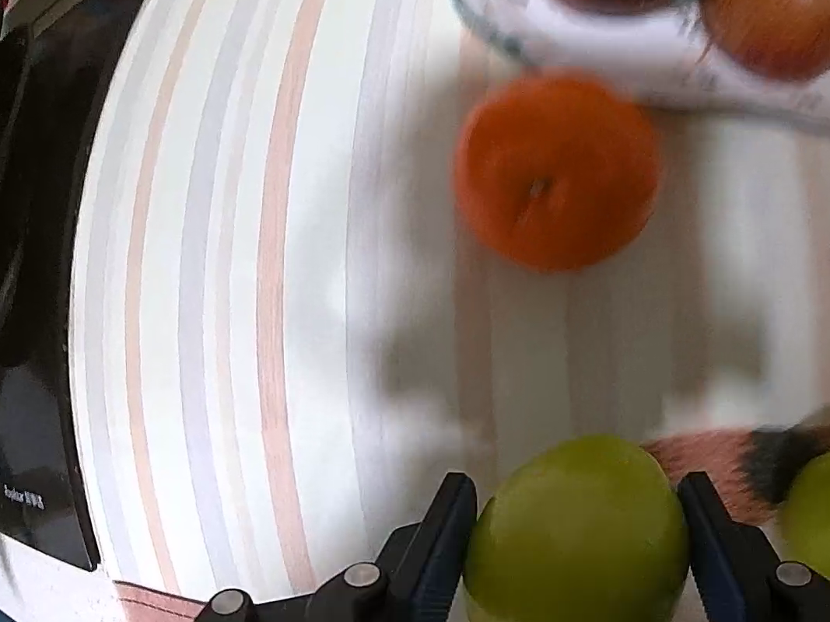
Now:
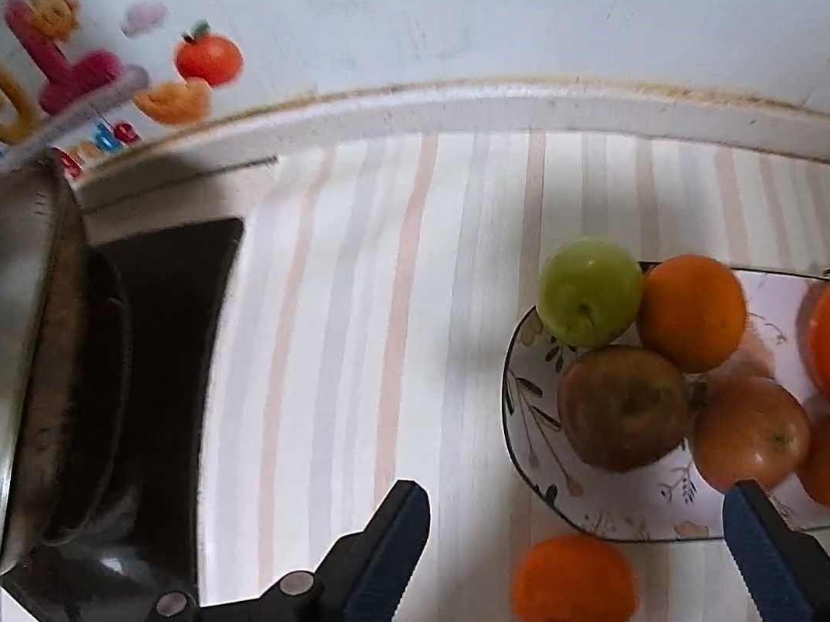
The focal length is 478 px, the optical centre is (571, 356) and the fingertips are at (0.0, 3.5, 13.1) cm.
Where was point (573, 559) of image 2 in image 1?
[551, 96]
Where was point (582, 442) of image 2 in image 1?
out of view
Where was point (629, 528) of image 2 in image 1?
[634, 92]
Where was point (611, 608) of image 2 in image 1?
[622, 172]
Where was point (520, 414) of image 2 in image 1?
out of view
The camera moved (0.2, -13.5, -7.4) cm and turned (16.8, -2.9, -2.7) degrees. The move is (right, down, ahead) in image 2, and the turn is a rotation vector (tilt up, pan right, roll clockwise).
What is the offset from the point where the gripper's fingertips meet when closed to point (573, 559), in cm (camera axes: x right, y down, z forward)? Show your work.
In image 1: (551, 96)
Lens distortion: too large to triangulate
Depth by eye ≈ 21.1 cm
Right of the camera ≈ 0.1 cm
Down from the camera ≈ 9.6 cm
Offset = (right, down, depth) − fingertips = (0.1, 9.6, 21.1) − (0.0, 3.5, 13.1) = (0.1, 6.1, 8.0) cm
If I closed now, would that point be between the fingertips? no
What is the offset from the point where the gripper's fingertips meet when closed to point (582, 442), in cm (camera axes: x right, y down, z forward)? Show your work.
In image 1: out of view, so can't triangulate
Depth by eye ≈ 22.0 cm
Right of the camera = (x − centre x) × depth / focal length = (582 − 571) × 22.0 / 478 = 0.5 cm
Down from the camera = (y − centre y) × depth / focal length = (442 − 356) × 22.0 / 478 = 4.0 cm
Offset = (right, down, depth) − fingertips = (0.5, 4.0, 22.0) − (0.0, 3.5, 13.1) = (0.5, 0.5, 8.9) cm
If I closed now, would that point be between the fingertips? no
